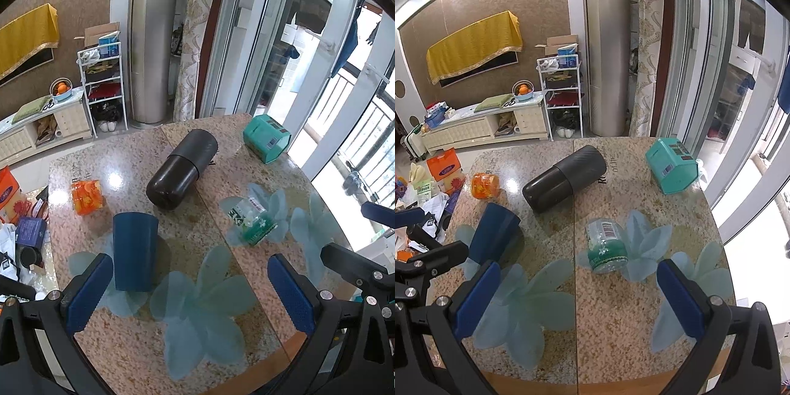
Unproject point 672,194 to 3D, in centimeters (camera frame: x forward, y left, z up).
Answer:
(41.9, -19.2, 1.0)

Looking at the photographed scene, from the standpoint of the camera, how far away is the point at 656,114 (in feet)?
4.82

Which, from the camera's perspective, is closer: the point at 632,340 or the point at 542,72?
the point at 632,340

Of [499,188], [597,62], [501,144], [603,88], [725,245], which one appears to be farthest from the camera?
[501,144]

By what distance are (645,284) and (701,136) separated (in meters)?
1.03

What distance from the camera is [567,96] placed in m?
1.61

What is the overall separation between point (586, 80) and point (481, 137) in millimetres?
1247

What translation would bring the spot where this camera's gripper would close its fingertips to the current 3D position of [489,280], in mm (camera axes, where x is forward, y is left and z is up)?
(-39, 51, -5)

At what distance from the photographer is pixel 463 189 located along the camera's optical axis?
436mm

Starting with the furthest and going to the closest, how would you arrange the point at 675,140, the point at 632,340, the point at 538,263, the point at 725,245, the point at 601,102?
the point at 601,102
the point at 725,245
the point at 675,140
the point at 538,263
the point at 632,340

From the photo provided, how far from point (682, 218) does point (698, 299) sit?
345 millimetres

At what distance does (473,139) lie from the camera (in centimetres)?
170.7

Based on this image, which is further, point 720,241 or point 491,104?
point 491,104

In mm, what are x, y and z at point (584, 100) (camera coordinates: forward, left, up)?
(1546, 67, 891)

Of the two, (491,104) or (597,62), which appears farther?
(491,104)

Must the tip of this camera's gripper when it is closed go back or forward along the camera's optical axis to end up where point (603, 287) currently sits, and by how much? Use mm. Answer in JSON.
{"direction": "forward", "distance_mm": 170}

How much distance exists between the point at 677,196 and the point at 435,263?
45.5 cm

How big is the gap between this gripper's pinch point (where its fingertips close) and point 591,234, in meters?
0.17

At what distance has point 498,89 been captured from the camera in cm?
162.6

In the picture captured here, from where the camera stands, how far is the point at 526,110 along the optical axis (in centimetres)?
150.9

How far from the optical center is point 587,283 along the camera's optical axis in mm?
302

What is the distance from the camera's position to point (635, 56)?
1264 mm

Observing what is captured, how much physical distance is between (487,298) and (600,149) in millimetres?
480

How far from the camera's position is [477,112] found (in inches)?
58.14

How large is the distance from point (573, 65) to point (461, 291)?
158.5 cm

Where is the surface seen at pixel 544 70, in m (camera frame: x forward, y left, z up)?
(1.216, 0.359, 1.038)

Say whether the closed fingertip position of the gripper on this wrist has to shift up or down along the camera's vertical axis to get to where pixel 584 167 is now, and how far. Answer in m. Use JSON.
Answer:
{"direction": "up", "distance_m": 0.104}
